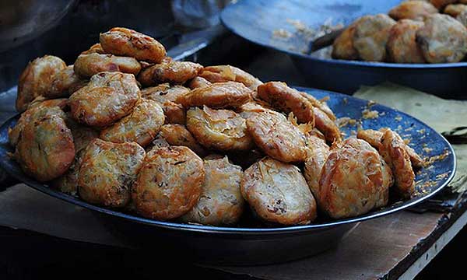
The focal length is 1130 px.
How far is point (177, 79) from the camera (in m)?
1.16
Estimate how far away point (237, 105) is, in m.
1.11
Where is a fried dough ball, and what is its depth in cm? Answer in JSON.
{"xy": [353, 180], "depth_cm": 104.9}
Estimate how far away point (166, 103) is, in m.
1.13
